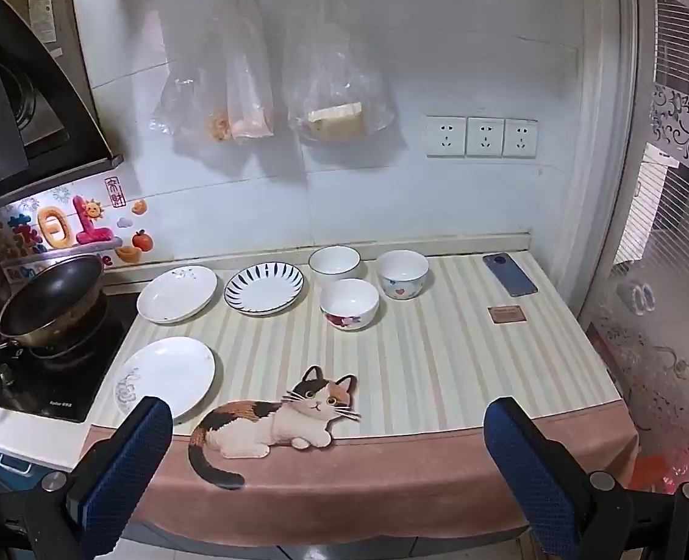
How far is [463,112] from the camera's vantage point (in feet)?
2.38

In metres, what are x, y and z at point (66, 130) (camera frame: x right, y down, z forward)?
(-0.588, -0.326, 0.593)

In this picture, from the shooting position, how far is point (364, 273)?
0.89m

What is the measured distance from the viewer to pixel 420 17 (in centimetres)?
60.2

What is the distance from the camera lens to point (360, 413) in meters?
0.59

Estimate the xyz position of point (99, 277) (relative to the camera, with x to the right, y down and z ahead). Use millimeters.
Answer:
(-533, -9, 697)

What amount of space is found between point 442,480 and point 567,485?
1.604ft

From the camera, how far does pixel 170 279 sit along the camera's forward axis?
923 mm

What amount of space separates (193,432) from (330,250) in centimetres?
50.9

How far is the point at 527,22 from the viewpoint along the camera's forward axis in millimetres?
591

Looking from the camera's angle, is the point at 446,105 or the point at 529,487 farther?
the point at 446,105

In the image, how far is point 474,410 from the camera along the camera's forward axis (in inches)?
22.59

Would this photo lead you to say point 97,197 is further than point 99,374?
Yes

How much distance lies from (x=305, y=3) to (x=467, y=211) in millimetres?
595

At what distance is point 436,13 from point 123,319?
990mm

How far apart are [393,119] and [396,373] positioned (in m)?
0.51

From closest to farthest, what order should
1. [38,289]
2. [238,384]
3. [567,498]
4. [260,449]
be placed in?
[567,498] → [260,449] → [238,384] → [38,289]

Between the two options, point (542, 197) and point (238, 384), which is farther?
point (542, 197)

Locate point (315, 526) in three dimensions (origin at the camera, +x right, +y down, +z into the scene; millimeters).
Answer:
(-45, 419, 540)

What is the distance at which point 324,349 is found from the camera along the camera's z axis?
28.00 inches

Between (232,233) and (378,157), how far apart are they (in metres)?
0.40

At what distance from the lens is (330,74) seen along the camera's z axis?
0.61m

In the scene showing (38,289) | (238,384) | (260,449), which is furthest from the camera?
(38,289)
